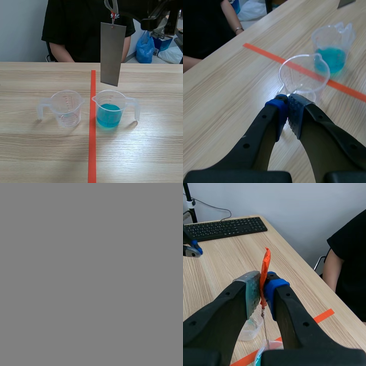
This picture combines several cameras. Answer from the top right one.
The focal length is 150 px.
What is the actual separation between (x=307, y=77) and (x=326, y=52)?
8.1cm

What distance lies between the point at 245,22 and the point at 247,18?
0.246 ft

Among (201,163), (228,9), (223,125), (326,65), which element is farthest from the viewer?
(228,9)

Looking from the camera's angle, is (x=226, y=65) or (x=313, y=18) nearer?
(x=226, y=65)

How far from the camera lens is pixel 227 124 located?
1.094 feet

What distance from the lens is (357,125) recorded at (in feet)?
0.968

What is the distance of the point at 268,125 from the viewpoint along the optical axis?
7.2cm

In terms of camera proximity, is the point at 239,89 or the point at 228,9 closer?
the point at 239,89

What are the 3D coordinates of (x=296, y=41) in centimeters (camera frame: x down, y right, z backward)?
(-16.1, 7.1, -48.5)

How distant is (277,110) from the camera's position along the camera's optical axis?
0.087 meters

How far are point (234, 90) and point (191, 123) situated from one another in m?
0.126

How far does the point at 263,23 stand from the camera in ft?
1.899

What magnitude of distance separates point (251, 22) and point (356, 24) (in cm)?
197.1

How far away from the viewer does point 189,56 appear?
1.965 feet

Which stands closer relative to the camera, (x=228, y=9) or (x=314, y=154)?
(x=314, y=154)

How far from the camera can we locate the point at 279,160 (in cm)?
27.4

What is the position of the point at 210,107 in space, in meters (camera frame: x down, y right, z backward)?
(0.038, -0.159, -0.369)

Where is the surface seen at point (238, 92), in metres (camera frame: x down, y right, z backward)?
(0.002, -0.093, -0.387)

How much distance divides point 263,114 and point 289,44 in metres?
0.433

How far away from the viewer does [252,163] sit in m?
0.050

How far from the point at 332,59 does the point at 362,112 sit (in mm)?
142

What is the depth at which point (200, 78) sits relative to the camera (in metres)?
0.436

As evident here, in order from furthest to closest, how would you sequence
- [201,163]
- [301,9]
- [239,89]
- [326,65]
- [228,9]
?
[228,9], [301,9], [239,89], [326,65], [201,163]
